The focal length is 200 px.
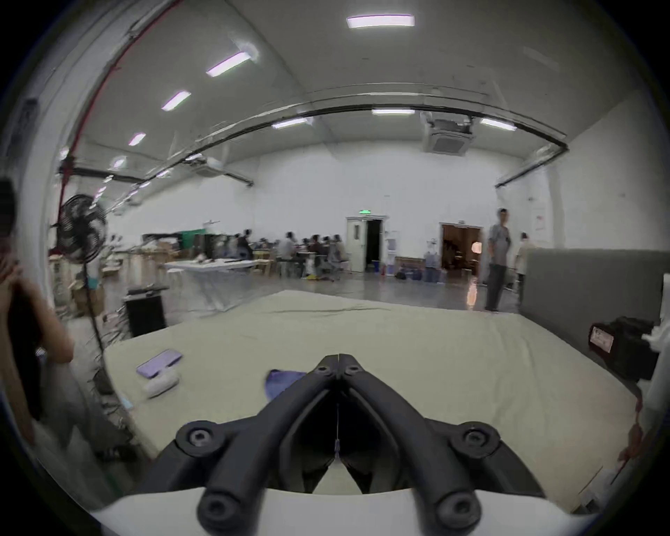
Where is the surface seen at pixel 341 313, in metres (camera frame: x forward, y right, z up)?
(1.153, 0.034, -0.265)

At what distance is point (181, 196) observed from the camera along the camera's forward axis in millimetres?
9841

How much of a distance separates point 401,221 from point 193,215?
1124.4 cm

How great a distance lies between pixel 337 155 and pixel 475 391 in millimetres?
8266

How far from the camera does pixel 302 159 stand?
7.51m

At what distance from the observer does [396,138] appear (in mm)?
6257

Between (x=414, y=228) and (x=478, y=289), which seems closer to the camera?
(x=478, y=289)

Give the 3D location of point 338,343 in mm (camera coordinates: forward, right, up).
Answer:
(766, 12, -304)

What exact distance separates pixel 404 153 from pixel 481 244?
14.499ft

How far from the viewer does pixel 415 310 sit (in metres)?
1.27

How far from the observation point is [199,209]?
9379mm

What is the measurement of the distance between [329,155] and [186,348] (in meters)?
8.23

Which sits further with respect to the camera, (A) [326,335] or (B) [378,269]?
(B) [378,269]

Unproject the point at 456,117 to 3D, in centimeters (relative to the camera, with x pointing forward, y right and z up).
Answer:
(401.4, 358.1, 449.3)

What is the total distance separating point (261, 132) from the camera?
6.11 meters

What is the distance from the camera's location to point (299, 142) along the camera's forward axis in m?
7.12

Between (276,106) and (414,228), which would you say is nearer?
(276,106)

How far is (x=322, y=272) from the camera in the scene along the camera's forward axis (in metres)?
5.14

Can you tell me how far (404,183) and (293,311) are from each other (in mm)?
6959

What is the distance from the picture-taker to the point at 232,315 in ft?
3.16

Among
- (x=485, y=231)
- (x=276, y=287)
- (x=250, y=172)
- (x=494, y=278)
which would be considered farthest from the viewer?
(x=250, y=172)

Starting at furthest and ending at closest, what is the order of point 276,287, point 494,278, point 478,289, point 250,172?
point 250,172
point 478,289
point 276,287
point 494,278

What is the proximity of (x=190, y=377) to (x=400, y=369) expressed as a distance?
0.67 metres
